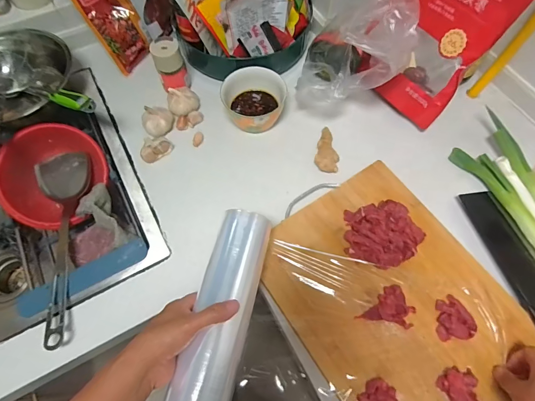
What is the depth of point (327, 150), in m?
0.565
